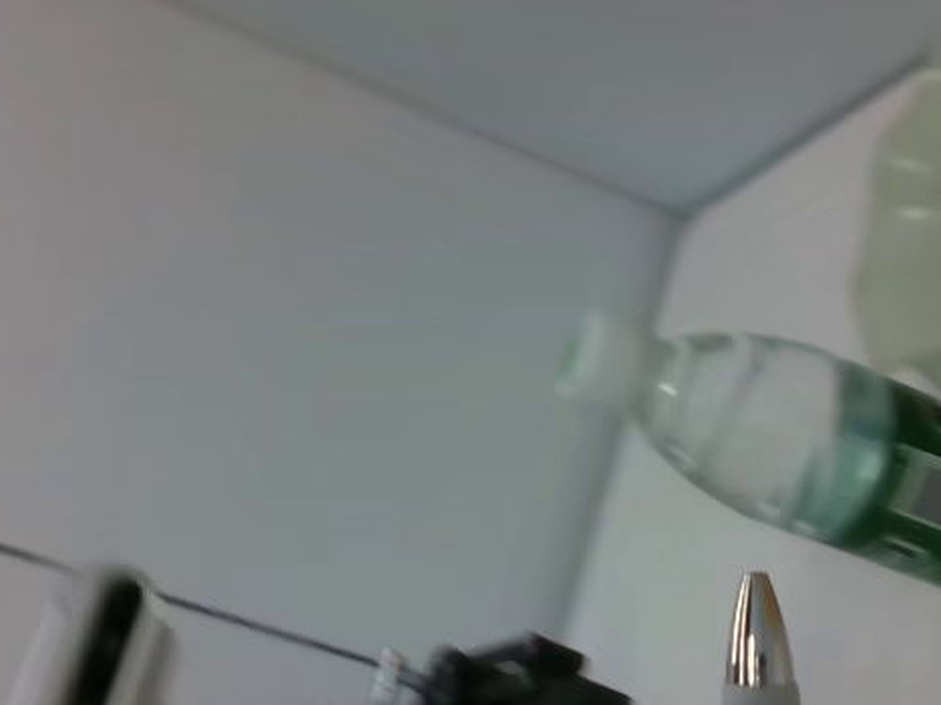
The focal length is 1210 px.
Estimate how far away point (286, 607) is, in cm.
83.5
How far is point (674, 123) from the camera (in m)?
0.77
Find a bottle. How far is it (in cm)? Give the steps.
Location: (817, 446)
Edge pixels: (796, 533), (862, 369)
Apparent span = sqrt((862 - 796)**2 + (533 - 369)**2) = 177 px
Real span ~ 5.6 cm
Depth = focal length * real span / apparent span = 1210 * 5.6 / 177 = 38.3 cm
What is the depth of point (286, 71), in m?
0.85
